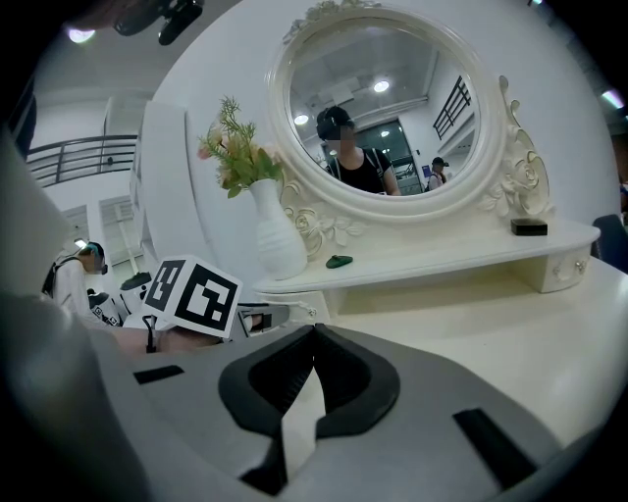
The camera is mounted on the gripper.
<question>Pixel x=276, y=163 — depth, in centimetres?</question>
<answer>26.4 cm</answer>
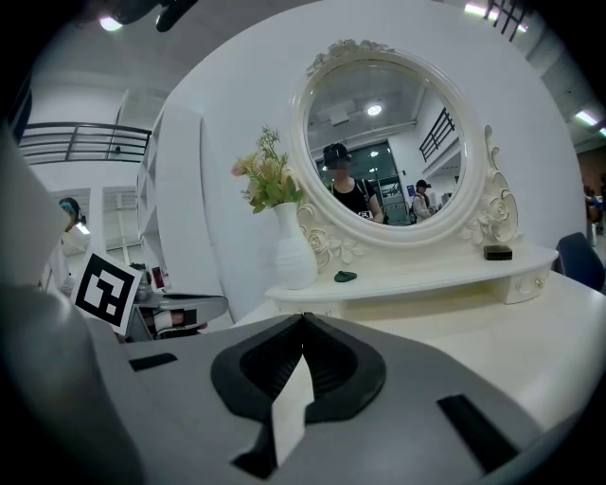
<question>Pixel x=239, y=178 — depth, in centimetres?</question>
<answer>54.9 cm</answer>
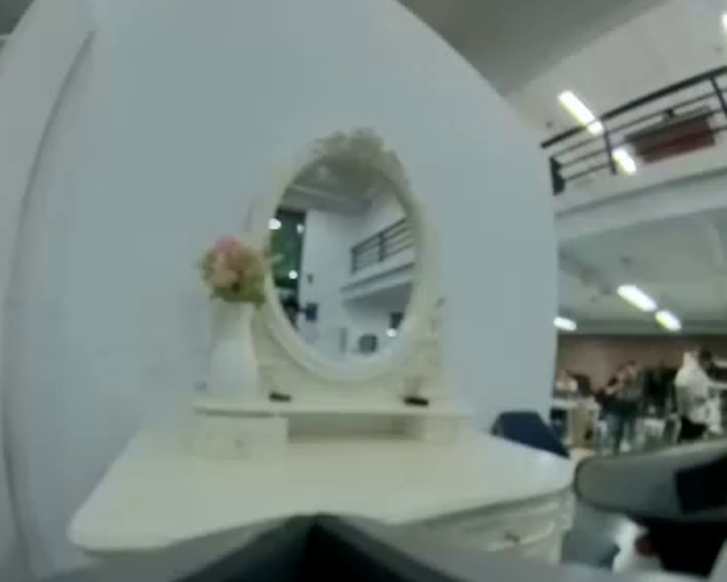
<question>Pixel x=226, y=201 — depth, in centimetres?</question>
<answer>73.6 cm</answer>
